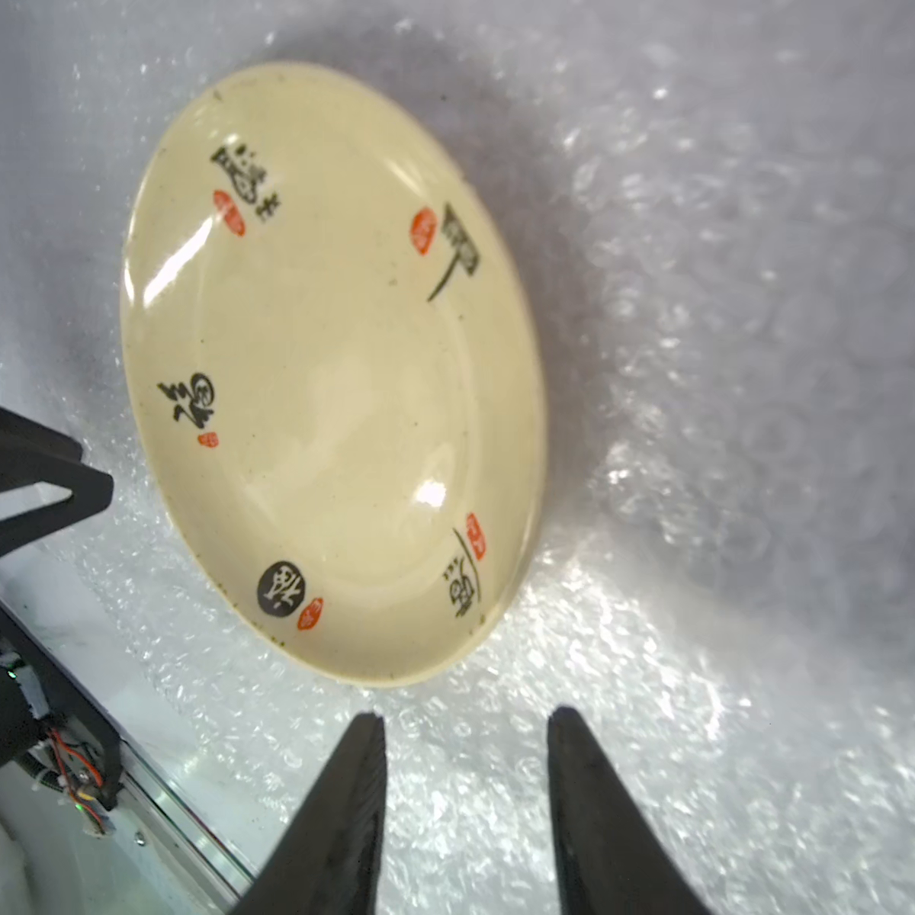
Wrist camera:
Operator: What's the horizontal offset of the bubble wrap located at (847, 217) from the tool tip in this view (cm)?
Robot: 6.4 centimeters to the right
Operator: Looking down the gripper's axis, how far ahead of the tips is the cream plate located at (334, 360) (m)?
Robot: 0.076 meters
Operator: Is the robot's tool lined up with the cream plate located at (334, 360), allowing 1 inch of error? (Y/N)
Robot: N
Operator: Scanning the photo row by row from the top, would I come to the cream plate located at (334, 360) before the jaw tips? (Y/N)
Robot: Y
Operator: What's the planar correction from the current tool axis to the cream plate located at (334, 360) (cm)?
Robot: 3.6 centimeters to the left, 4.5 centimeters up
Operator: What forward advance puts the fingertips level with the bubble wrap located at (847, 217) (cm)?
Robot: 3.1 centimeters
